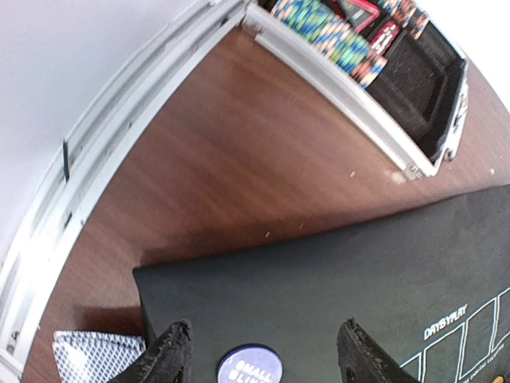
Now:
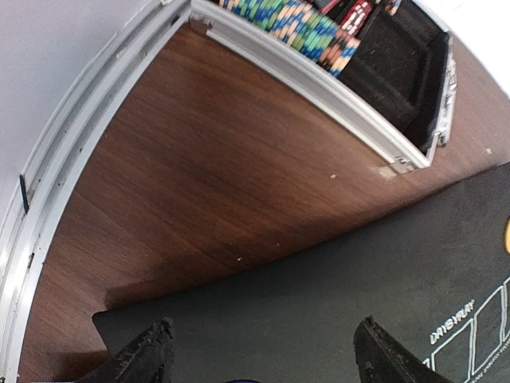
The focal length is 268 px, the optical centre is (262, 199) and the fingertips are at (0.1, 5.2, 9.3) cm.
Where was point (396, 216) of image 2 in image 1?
[402, 216]
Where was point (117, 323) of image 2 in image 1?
[152, 280]
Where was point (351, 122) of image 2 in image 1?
[372, 130]
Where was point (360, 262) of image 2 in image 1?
[369, 250]
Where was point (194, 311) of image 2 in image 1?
[223, 275]
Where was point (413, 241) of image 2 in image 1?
[416, 240]
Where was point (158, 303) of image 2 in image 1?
[190, 265]
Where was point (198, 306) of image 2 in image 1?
[227, 270]
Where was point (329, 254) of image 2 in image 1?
[343, 239]
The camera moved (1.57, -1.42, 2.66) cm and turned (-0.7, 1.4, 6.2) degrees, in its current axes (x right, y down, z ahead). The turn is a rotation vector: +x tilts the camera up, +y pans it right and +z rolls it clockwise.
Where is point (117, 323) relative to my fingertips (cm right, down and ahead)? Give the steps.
In image 1: (152, 280)
Lens distortion: too large to triangulate
Depth ~ 12.5 cm
Right of the camera ~ -8.2 cm
Down from the camera ~ 7.0 cm
Offset = (right, down, depth) - fingertips = (-8.2, 7.0, 12.5) - (0.1, 5.2, 9.3) = (-8.3, 1.8, 3.2) cm
Is that point where the fingertips would close? no
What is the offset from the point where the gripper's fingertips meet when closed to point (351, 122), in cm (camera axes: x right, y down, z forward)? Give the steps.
In image 1: (372, 130)
Lens distortion: too large to triangulate
Depth ~ 18.7 cm
Right of the camera ~ 6.6 cm
Down from the camera ~ -5.7 cm
Offset = (right, down, depth) - fingertips = (6.6, -5.7, 18.7) - (0.1, 5.2, 9.3) = (6.5, -10.9, 9.4) cm
Is that point where the fingertips would close? no
